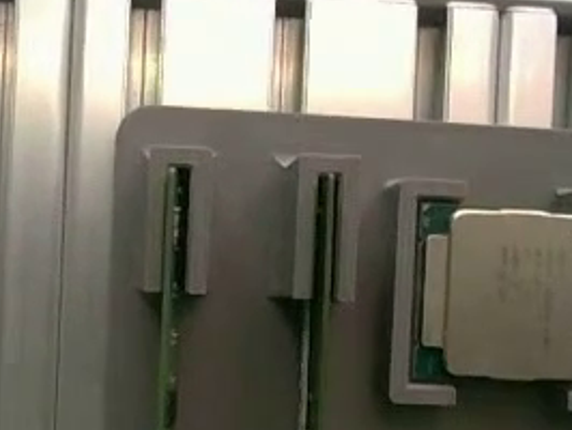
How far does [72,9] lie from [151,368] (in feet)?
0.33

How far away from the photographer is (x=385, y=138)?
0.24 meters

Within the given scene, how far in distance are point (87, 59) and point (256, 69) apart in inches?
1.83

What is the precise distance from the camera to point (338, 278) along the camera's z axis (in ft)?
0.68

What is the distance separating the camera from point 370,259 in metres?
0.23

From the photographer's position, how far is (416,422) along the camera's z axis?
0.23 meters

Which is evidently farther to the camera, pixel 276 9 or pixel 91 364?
pixel 276 9

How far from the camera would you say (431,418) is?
0.761ft

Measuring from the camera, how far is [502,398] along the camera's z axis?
0.24m

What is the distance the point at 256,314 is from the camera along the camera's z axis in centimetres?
22.7

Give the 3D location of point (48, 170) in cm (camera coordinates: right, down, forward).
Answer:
(-6.5, -1.2, 22.7)

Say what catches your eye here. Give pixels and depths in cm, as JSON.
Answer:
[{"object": "ram", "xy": [164, 405], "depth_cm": 20.0}]

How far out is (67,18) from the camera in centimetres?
23.2

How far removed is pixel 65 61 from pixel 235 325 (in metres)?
0.09

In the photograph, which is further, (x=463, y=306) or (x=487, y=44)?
(x=487, y=44)

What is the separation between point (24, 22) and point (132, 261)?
0.07 meters

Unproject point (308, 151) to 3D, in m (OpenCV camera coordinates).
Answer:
(0.005, -0.017, 0.233)

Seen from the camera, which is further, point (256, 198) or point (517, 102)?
point (517, 102)
